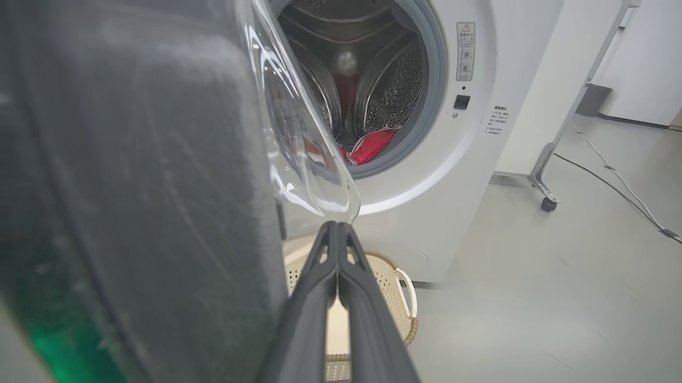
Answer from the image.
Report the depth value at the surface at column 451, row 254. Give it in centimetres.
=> 59cm.
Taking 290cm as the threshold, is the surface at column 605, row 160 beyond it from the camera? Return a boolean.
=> False
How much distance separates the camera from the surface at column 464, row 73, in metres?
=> 0.39m.
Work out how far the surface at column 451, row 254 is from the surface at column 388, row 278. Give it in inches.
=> 6in.
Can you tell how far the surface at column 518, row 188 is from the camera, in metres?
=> 1.17m.
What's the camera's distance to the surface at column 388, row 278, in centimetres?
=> 54cm.
